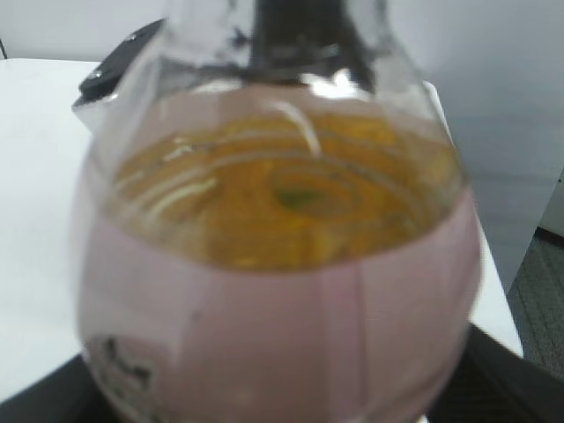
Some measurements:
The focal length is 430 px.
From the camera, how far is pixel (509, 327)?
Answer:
Maybe 222 millimetres.
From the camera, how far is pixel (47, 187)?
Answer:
Maybe 329 millimetres.
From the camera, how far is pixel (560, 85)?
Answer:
Maybe 428 millimetres.
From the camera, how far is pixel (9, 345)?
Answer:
Maybe 221 millimetres.
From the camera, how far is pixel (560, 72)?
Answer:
Maybe 420 millimetres.
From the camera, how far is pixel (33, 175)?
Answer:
Maybe 341 millimetres.
